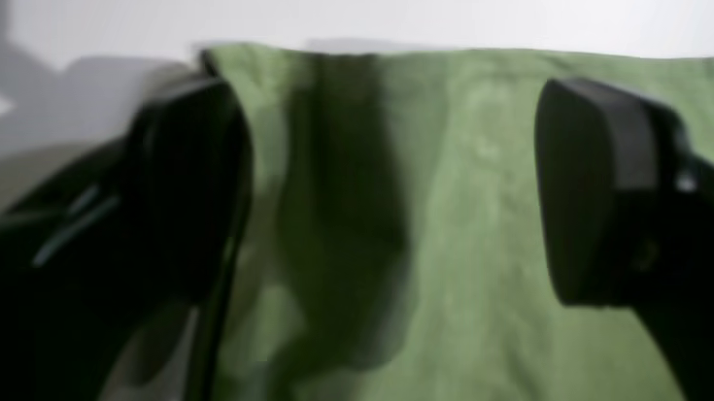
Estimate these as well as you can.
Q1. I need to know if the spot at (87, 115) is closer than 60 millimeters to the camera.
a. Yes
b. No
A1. b

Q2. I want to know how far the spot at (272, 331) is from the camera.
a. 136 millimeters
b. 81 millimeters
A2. a

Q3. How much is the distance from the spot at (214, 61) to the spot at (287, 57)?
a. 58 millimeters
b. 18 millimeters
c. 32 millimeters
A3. b

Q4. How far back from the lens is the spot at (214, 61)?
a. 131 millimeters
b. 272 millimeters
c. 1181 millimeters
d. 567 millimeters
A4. a

